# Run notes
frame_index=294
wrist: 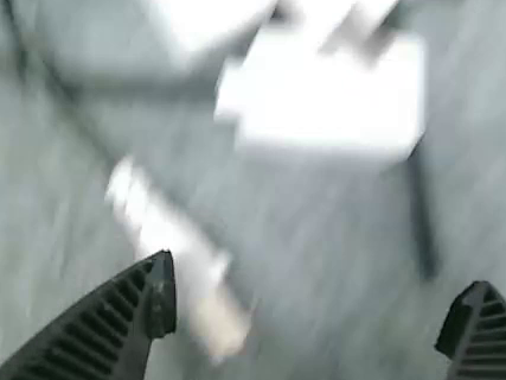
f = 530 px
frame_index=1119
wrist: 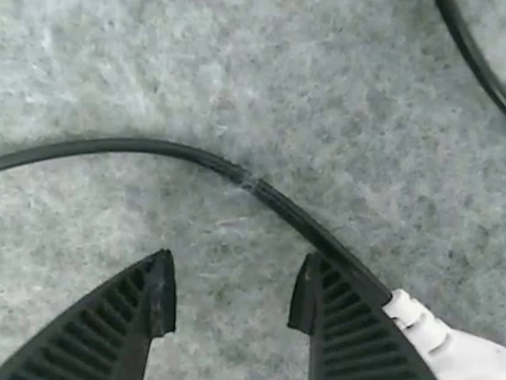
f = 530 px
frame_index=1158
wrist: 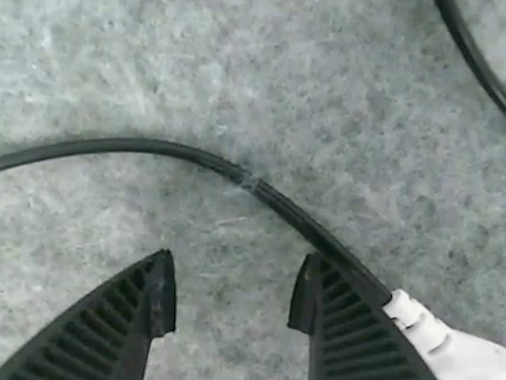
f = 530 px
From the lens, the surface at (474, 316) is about 0.140 m away.
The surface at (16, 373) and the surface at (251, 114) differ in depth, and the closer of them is the surface at (16, 373).
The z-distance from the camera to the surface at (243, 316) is 0.132 m.
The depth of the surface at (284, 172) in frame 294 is 0.163 m.
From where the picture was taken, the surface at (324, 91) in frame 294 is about 0.149 m away.
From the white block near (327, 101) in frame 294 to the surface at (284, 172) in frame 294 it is 0.026 m.
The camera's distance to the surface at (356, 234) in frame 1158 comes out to 0.133 m.
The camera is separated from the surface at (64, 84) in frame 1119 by 0.120 m.
